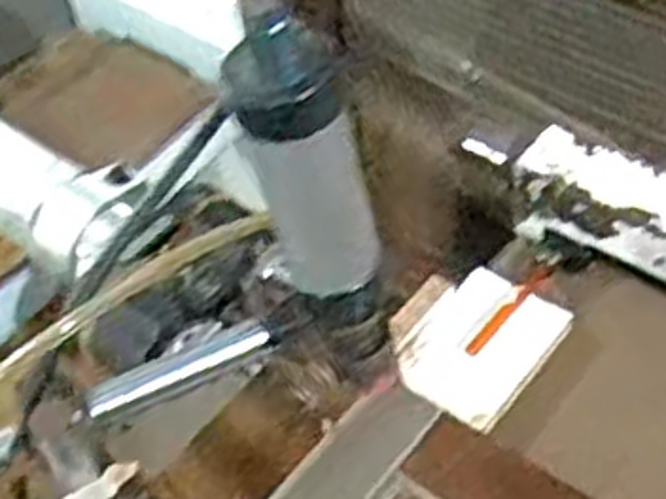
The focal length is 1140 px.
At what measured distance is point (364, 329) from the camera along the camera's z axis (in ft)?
1.935

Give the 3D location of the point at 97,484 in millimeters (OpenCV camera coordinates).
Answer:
(-103, 103, 498)

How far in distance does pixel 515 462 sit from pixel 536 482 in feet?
0.055

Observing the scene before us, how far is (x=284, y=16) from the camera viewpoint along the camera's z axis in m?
0.453

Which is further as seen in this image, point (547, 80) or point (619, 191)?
point (547, 80)

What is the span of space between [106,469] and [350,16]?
3.050 feet

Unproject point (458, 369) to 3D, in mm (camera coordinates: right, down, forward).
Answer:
(75, 72, 677)

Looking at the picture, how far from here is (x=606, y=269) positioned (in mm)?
728

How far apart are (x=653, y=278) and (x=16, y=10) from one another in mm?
918

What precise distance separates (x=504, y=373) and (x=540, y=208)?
0.120 meters

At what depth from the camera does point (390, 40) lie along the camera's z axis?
1.341m

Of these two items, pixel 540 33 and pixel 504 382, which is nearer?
pixel 504 382

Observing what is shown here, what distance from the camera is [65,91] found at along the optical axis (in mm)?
943

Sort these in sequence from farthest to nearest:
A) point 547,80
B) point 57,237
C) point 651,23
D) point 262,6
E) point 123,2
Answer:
point 547,80 > point 651,23 > point 123,2 > point 57,237 > point 262,6

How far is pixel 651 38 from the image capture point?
1.125m

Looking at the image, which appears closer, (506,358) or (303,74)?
(303,74)

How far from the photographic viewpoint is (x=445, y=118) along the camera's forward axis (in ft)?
4.532

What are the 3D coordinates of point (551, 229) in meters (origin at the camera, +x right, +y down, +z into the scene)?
(0.142, -0.013, 0.741)

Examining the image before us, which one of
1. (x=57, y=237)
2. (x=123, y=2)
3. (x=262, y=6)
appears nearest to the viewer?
(x=262, y=6)

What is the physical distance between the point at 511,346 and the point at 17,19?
894mm

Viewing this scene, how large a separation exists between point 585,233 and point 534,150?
0.062 m

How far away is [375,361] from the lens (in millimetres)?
592

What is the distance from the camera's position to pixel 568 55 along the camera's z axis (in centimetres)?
121.0
